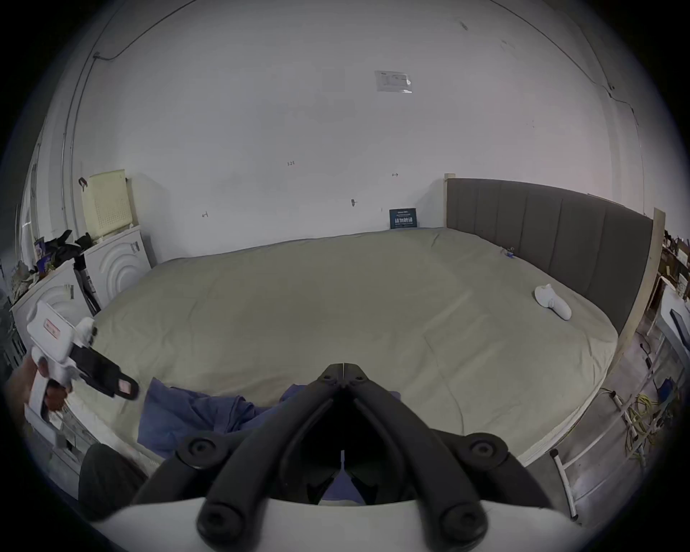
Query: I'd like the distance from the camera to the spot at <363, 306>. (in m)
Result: 0.496 m
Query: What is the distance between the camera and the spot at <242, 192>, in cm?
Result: 109.4 cm
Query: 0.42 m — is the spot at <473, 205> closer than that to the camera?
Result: No
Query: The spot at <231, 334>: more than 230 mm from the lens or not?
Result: Yes
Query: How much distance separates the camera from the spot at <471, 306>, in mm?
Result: 427 mm
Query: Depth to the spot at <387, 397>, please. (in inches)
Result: 2.9 in
